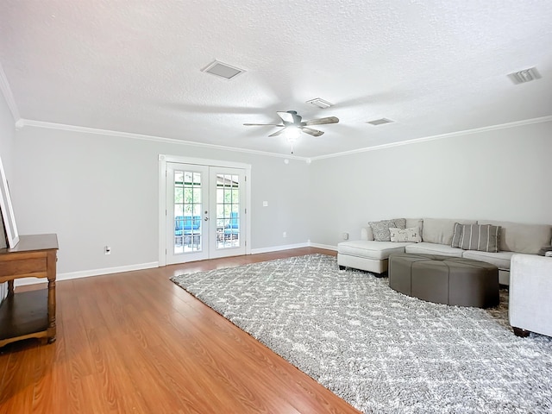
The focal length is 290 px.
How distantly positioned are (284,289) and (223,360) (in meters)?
1.82

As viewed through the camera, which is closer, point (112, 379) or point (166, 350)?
point (112, 379)

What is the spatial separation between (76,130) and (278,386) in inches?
192

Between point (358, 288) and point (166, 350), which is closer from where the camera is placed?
point (166, 350)

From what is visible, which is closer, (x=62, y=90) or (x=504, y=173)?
(x=62, y=90)

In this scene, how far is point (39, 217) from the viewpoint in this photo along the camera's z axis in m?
4.37

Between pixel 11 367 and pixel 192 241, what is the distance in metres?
3.77

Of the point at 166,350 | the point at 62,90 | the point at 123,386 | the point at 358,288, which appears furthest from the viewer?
the point at 358,288

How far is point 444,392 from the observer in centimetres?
184

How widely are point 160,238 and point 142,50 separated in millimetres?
3823

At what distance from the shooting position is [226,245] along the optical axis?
6.41m

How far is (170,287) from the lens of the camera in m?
4.16

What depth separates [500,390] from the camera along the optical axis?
6.12 ft

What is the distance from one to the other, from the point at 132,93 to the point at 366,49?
2512 millimetres

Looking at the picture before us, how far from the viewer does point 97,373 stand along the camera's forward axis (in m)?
2.10

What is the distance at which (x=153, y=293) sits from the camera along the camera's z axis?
3891 mm

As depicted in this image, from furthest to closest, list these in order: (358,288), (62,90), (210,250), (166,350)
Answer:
1. (210,250)
2. (358,288)
3. (62,90)
4. (166,350)

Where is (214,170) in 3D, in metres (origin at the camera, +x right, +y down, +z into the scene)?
(-1.31, -0.78, 6.14)

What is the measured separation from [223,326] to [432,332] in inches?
78.3

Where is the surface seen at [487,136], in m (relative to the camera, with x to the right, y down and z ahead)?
(3.50, -1.16, 4.79)

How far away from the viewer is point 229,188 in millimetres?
6402

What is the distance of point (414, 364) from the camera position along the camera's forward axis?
85.0 inches

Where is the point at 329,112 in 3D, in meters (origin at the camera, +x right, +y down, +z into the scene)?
(0.73, -1.28, 3.91)
